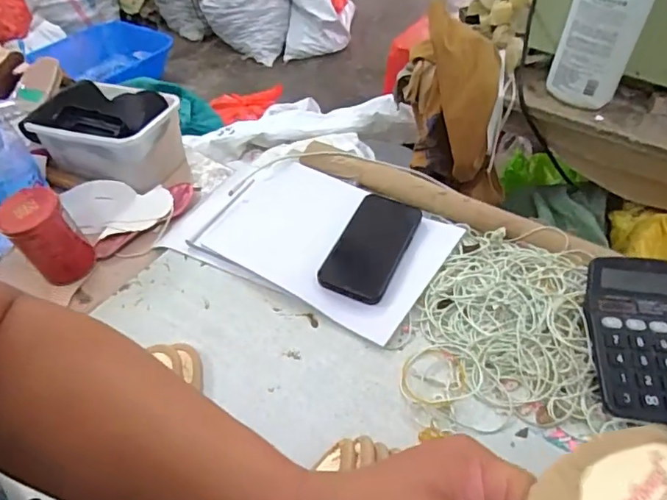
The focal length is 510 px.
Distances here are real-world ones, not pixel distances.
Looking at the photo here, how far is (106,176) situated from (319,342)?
418 millimetres

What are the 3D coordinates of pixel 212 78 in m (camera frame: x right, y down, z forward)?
(-0.621, -0.878, 2.620)

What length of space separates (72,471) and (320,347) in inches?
11.02

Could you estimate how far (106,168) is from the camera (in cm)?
71.4

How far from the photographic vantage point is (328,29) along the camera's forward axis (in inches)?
100.12

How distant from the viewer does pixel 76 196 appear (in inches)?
27.86

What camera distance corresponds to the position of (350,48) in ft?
8.953

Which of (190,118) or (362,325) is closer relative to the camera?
(362,325)

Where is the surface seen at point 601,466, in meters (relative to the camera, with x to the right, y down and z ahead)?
(0.126, 0.102, 0.241)

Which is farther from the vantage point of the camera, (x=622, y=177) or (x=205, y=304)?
(x=622, y=177)

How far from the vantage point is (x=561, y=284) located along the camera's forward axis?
1.693 feet

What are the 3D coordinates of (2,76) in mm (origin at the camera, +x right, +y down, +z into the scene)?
(-602, -315, 932)

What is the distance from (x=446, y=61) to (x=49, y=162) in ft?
2.224

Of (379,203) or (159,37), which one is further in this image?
(159,37)

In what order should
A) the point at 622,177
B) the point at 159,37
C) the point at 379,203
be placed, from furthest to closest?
the point at 159,37 → the point at 622,177 → the point at 379,203

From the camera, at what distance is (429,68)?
3.159 feet

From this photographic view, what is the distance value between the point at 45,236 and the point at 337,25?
2274mm

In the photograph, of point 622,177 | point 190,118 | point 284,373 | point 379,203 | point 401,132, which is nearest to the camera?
point 284,373

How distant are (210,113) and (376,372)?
3.803 feet

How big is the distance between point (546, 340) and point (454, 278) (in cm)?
11.0

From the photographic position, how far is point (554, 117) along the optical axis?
91.4 centimetres

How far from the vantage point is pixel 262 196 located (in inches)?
26.14

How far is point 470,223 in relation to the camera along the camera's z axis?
1.994 ft
